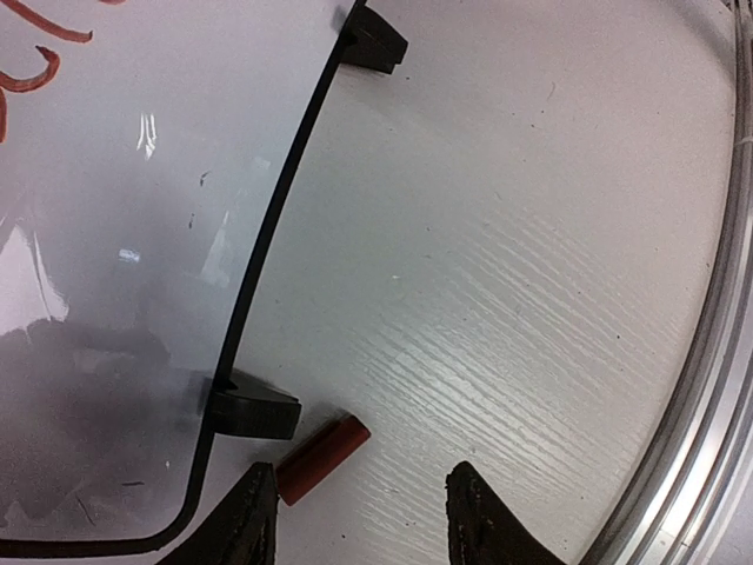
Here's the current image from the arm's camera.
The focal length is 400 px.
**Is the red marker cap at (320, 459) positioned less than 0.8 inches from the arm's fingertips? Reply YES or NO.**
NO

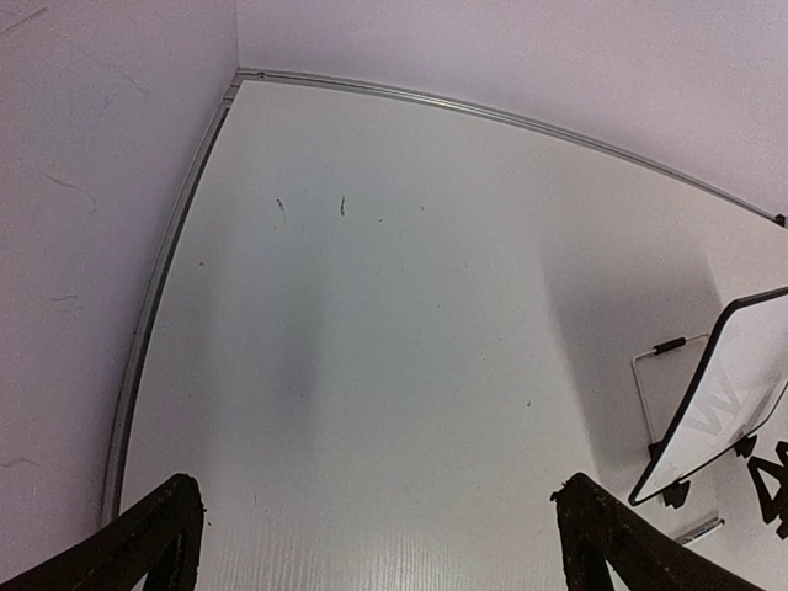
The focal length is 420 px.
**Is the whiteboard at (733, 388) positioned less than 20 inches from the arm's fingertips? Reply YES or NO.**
YES

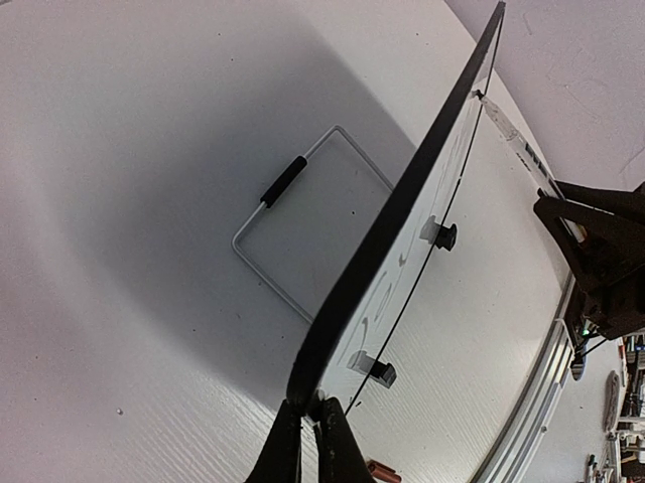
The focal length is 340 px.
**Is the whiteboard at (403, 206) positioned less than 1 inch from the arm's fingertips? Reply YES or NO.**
NO

